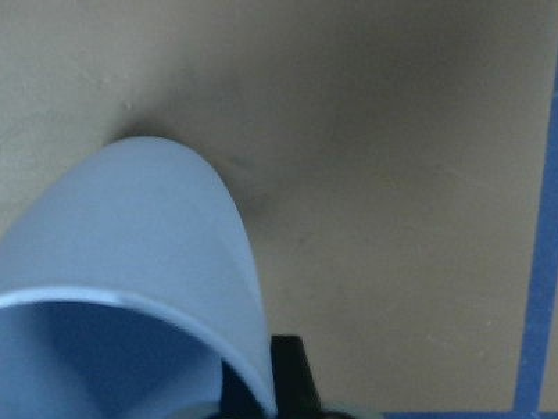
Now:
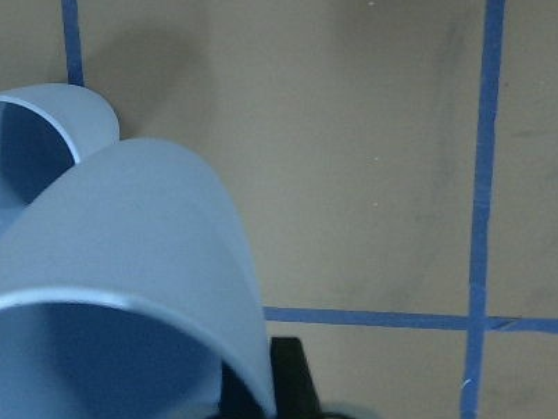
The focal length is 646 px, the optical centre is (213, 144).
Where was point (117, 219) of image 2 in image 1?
moved
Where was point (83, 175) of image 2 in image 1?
moved
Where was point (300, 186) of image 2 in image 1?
out of view
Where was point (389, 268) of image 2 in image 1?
out of view
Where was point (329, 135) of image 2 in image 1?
out of view
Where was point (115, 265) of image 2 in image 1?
moved
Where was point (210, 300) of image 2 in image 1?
moved
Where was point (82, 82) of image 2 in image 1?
out of view
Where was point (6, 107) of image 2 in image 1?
out of view
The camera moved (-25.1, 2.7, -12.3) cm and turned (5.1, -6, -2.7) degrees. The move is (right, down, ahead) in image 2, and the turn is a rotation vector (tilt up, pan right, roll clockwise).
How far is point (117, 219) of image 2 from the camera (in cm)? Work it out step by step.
Same point in image 1: it moved, so can't triangulate
Estimated depth: about 14.2 cm
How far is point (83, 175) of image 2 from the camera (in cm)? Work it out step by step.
Same point in image 1: it moved, so can't triangulate
Estimated depth: about 17.1 cm
